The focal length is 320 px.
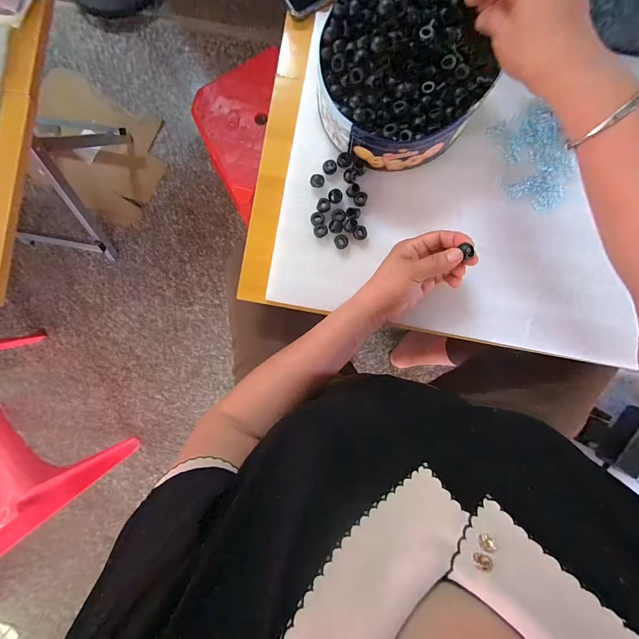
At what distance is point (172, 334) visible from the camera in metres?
0.933

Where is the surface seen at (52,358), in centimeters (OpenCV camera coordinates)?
(-83.7, 11.9, 96.5)

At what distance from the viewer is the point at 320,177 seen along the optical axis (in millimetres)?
390

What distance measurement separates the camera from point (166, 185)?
0.925 m

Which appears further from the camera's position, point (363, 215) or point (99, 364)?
point (99, 364)

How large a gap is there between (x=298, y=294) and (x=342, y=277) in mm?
61

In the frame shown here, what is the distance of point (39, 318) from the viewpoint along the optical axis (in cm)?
96.8

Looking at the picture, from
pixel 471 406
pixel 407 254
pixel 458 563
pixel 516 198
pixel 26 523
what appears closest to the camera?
pixel 458 563

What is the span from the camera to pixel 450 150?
0.401 metres

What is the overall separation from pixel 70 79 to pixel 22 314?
2.414 feet

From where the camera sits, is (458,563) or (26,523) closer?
(458,563)

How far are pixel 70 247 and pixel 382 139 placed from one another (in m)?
1.021

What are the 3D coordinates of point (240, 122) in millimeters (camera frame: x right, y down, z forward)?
(-162, -402, 622)

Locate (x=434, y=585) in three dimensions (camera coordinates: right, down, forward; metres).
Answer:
(0.058, 0.135, 0.173)

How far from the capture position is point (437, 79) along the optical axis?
36.4 centimetres

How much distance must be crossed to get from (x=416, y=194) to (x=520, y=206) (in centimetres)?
12.6

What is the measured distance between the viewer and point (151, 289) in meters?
0.944

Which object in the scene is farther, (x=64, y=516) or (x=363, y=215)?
(x=64, y=516)

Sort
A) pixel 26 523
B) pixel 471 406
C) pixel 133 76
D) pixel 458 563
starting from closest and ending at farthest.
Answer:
1. pixel 458 563
2. pixel 471 406
3. pixel 26 523
4. pixel 133 76

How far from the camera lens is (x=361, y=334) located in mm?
381

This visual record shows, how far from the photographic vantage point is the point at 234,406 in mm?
360

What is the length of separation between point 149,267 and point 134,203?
203 millimetres

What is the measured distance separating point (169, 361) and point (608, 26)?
106.8 centimetres
